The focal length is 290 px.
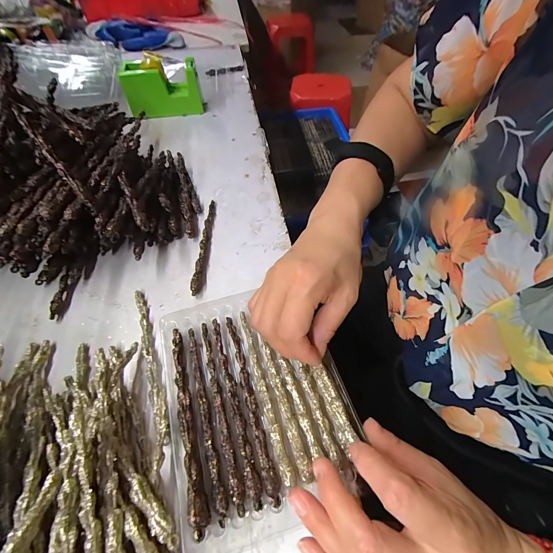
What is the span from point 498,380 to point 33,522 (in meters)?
0.298

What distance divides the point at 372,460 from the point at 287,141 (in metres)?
1.132

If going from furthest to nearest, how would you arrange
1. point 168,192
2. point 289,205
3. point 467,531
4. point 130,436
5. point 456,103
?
1. point 289,205
2. point 168,192
3. point 456,103
4. point 130,436
5. point 467,531

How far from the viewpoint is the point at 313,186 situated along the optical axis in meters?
1.054

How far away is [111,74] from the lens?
1.740 ft

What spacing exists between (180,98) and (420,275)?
1.683ft

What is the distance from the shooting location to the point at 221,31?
0.801 m

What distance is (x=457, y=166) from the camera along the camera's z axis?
21.2 cm

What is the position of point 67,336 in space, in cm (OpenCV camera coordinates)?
(-20.6, 5.9, 28.7)

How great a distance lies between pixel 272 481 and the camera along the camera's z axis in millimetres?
208

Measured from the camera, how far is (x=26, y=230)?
268 millimetres

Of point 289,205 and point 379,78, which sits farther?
point 379,78

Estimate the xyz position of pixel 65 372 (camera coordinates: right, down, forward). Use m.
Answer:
(-0.195, 0.089, 0.269)

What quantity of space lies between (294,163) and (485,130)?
3.603 ft

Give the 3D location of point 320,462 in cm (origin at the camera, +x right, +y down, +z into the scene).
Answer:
(3.0, 12.4, 19.5)

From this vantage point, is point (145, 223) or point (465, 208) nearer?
point (465, 208)

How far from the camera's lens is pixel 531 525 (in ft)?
0.748

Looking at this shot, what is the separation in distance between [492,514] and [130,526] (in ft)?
0.773

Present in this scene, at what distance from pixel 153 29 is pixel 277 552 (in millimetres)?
974

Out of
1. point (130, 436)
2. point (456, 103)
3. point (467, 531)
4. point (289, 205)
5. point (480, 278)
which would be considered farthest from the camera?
point (289, 205)

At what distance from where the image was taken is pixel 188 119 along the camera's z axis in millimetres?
541

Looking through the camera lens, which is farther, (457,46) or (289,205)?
(289,205)

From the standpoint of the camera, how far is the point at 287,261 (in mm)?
238
